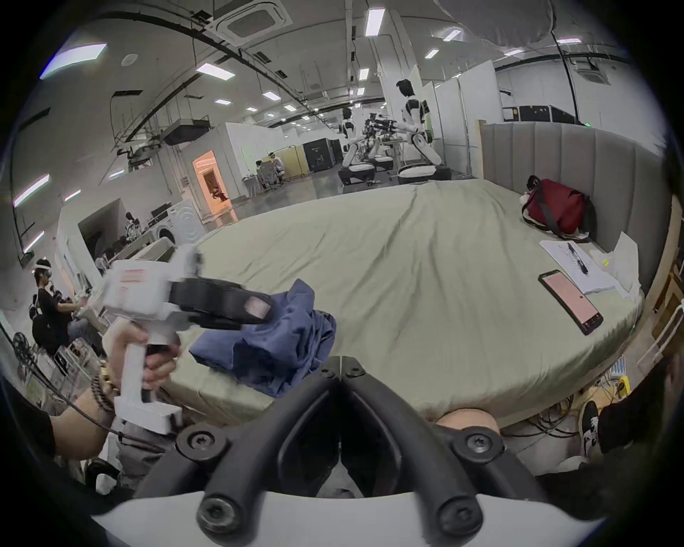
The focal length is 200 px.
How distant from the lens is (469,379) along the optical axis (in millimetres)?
197

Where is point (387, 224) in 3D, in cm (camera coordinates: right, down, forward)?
(14.4, -15.7, 62.0)

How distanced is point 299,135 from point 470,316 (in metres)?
8.91

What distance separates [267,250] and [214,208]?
8021 millimetres

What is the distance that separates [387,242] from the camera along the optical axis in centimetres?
51.7

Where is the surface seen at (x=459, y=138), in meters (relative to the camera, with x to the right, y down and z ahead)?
(1.996, -2.300, 2.555)

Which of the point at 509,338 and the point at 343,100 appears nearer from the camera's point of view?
the point at 509,338

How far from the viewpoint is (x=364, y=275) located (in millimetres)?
425

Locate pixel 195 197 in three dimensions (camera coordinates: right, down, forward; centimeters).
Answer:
(-575.1, -298.7, 618.1)

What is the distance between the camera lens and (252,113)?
237.17 inches

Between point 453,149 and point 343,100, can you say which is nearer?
point 453,149

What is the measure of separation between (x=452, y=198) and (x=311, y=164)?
7943 millimetres

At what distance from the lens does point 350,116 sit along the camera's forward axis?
3056 mm

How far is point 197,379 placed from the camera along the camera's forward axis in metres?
0.27

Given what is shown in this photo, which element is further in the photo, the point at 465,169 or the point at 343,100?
the point at 343,100

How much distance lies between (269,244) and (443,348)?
25.70 inches

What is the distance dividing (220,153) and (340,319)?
7.99m

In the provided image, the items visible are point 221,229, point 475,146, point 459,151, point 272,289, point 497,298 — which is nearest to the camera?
point 497,298

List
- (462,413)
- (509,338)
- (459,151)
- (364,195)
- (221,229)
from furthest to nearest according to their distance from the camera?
(459,151) > (221,229) > (364,195) > (509,338) > (462,413)

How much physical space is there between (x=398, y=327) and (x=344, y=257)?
10.04 inches

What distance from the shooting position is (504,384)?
172 mm

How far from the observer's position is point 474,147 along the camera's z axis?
2.25m

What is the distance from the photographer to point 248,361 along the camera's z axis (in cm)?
25.4
